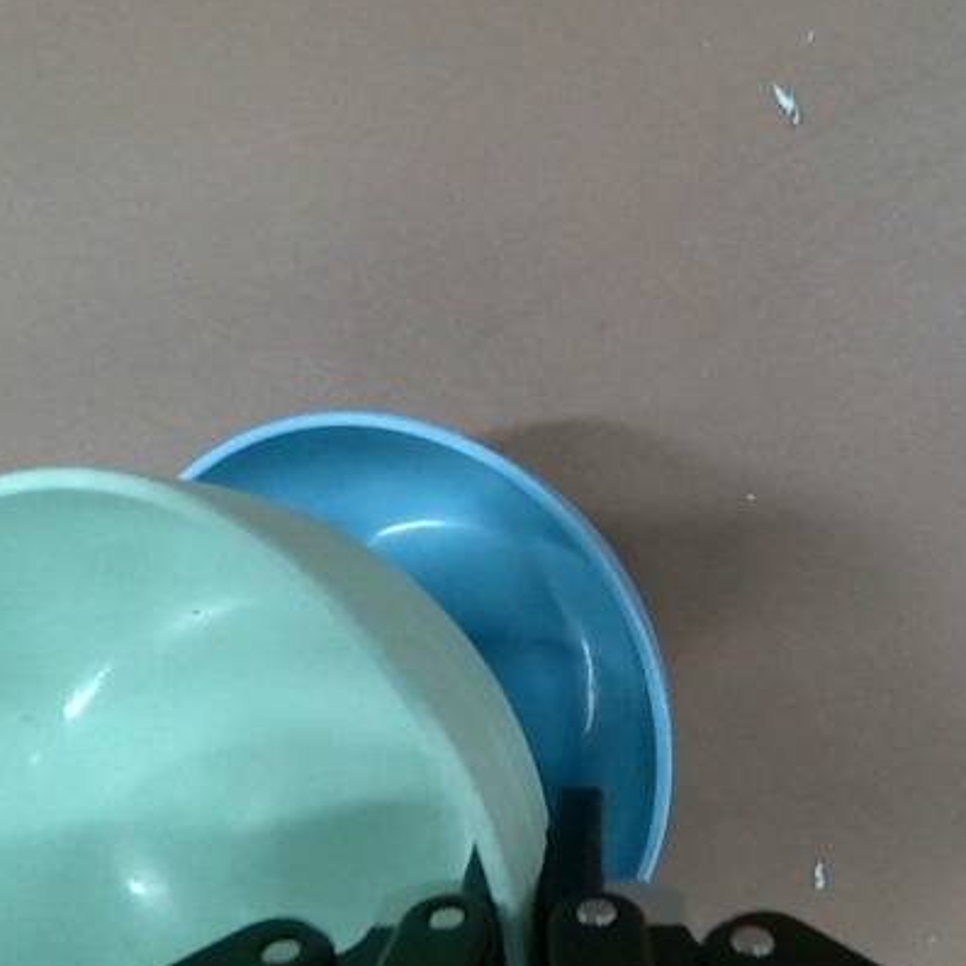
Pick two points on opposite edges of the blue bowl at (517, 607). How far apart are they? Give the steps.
Real size ≈ 10.4 cm
Edge pixels: (299, 417), (673, 769)
Apparent size = sqrt((673 - 299)^2 + (769 - 417)^2) = 514 px
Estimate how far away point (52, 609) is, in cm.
17.1
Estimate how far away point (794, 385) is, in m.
0.217
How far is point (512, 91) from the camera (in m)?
0.228
